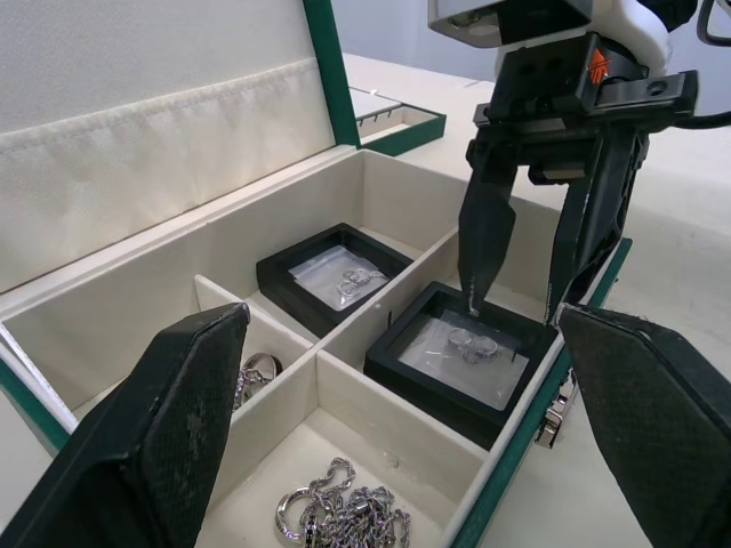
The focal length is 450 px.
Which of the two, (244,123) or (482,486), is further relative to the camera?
(244,123)

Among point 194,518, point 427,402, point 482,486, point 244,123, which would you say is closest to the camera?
point 194,518

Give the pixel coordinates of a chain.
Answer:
[257, 376]

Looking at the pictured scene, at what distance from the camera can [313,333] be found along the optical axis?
232mm

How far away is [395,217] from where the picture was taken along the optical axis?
30.2 cm

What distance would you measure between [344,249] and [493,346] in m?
0.11

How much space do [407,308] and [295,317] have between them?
61mm

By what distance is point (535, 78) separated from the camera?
15.9 cm

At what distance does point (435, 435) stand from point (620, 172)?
0.11 metres

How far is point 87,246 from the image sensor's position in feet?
0.67

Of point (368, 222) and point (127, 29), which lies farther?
point (368, 222)

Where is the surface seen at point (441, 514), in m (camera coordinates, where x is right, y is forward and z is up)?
(0.029, 0.163, -0.087)

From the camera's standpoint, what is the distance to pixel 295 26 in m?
0.27

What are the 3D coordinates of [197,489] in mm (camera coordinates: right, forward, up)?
(-26, 71, -34)

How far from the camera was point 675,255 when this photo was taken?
0.30 m

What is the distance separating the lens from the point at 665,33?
0.515ft

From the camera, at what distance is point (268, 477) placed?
17.5 centimetres

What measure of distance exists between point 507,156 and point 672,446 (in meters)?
0.14
